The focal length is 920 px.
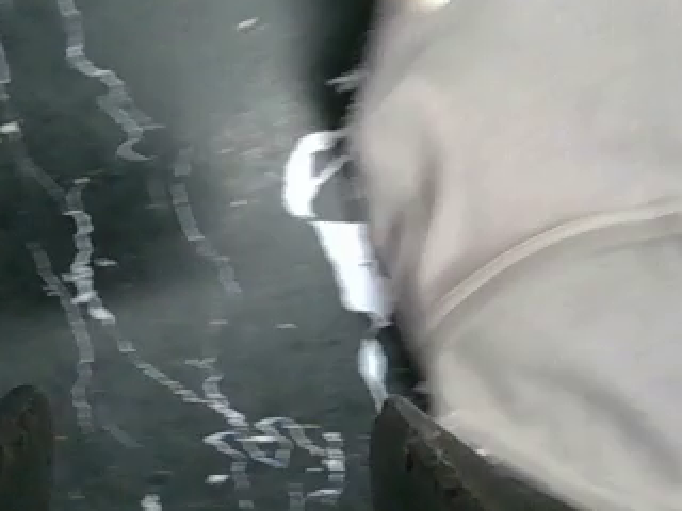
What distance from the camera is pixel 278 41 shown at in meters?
0.20

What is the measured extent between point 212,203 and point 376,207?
1.50 inches

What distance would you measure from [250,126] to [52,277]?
5.5 cm

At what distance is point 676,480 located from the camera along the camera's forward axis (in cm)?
26.3

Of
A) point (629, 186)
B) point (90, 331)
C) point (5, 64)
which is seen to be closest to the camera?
point (5, 64)

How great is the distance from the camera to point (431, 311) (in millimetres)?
222

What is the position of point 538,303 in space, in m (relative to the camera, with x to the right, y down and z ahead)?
(0.047, 0.012, 0.233)

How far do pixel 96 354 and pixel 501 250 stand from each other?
0.10 metres

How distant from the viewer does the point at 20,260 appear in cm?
19.7

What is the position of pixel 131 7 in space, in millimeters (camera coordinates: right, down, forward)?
(-43, -51, 187)

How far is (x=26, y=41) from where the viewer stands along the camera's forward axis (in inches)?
7.20

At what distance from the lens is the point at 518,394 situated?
239mm

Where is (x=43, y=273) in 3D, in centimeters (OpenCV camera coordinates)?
(-6.6, 0.4, 19.9)

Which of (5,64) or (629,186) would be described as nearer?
(5,64)

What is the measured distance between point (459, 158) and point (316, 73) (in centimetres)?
3.8

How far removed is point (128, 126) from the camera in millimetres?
195

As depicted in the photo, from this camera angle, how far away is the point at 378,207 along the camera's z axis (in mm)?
216

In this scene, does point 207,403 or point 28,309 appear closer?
point 28,309

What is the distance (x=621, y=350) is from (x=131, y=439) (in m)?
0.13

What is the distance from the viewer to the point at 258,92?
201 millimetres

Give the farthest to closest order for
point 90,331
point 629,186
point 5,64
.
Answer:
1. point 629,186
2. point 90,331
3. point 5,64

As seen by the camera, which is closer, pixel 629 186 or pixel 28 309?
pixel 28 309

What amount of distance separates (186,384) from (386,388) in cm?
5.2
